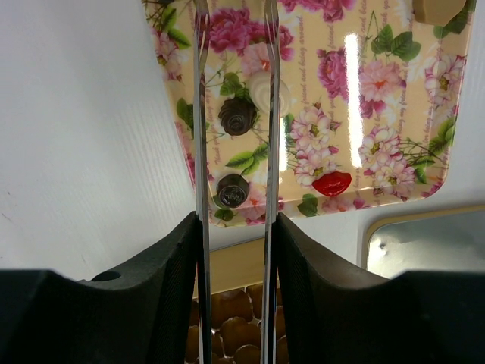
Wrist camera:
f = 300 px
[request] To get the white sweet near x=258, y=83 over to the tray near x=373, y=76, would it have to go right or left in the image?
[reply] Right.
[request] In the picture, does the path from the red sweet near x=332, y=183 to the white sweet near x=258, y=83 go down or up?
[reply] Up.
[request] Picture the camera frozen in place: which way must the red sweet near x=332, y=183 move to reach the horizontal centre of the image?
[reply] Left.
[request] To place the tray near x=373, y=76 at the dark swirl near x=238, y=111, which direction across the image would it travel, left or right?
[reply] Left.
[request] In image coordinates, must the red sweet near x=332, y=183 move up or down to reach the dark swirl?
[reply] Up.
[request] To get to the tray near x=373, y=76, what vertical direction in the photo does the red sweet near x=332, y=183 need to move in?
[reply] Up.
